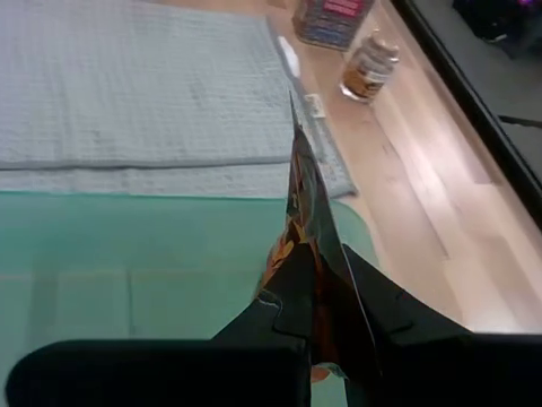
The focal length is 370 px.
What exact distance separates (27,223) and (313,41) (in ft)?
1.04

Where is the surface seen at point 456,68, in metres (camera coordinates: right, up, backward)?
(0.225, 0.163, -0.429)

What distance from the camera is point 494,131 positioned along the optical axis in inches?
14.95

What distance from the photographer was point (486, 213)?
32.6 centimetres

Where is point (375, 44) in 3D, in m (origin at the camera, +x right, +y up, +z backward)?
(0.093, 0.142, -0.321)

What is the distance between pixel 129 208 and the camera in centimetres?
22.6

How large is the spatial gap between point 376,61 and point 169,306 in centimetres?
26.8

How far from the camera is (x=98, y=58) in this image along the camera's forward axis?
0.925ft

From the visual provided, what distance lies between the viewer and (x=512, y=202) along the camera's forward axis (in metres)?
0.35

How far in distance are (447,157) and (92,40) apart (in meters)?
0.33

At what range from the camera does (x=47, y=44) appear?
274 mm

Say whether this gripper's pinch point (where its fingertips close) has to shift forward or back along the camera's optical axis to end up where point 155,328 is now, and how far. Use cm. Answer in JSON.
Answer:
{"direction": "forward", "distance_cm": 8.6}

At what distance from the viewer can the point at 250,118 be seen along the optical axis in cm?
29.6

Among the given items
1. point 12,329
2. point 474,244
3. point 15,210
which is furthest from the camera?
point 474,244

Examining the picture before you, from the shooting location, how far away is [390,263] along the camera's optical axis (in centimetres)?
26.2

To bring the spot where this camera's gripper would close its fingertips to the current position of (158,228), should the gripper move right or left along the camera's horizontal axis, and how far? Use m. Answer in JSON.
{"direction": "left", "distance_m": 0.084}

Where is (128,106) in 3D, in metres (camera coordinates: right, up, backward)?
(-0.101, 0.068, -0.265)

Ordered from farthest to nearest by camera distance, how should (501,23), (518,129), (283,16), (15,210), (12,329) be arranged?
(501,23)
(518,129)
(283,16)
(15,210)
(12,329)

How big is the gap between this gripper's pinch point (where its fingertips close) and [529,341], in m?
0.07

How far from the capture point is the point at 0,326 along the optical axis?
0.18m

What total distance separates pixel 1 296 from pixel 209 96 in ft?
0.62

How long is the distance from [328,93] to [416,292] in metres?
0.20

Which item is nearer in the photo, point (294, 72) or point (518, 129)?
point (294, 72)

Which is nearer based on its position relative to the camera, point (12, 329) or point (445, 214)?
point (12, 329)

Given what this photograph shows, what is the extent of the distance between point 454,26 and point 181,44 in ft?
10.30

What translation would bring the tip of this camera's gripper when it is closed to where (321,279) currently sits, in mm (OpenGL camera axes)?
(-4, -2, 15)

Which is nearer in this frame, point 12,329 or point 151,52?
point 12,329
